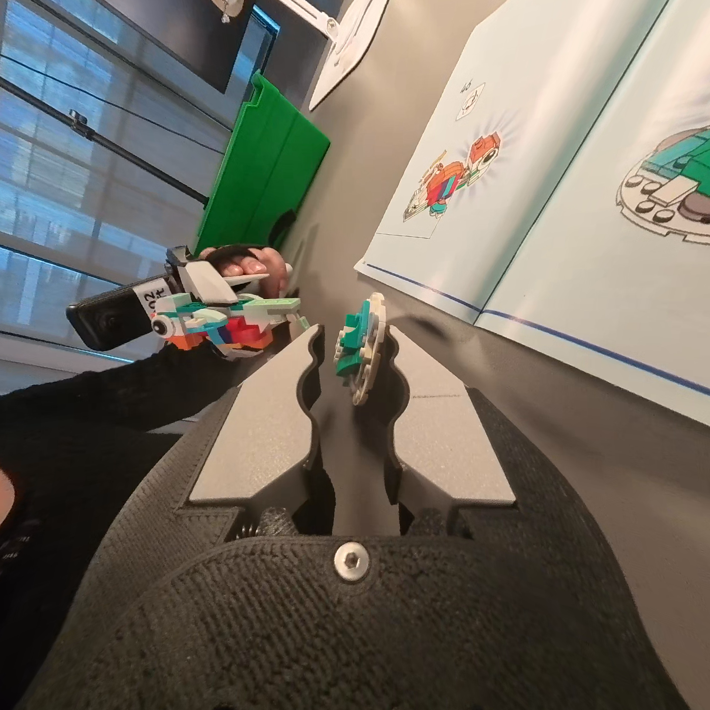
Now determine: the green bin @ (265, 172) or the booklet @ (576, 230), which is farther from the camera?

green bin

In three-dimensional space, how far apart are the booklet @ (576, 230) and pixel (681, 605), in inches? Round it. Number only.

4

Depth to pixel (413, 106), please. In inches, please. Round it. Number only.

9

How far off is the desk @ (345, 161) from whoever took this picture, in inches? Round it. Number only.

13

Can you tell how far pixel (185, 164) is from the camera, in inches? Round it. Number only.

92

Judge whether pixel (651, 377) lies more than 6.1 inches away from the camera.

no

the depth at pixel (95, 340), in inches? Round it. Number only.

10

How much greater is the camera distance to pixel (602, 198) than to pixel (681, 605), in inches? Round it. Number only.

1

